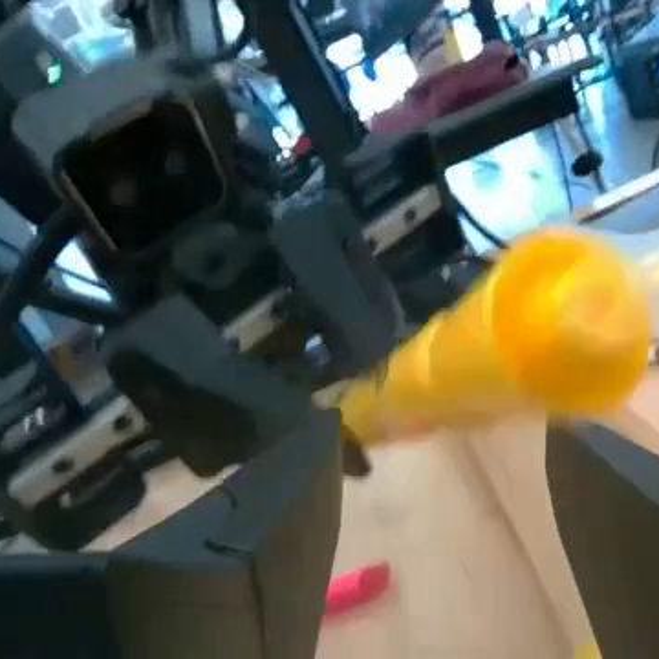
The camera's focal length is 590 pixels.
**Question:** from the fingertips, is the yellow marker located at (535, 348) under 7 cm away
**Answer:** Yes.

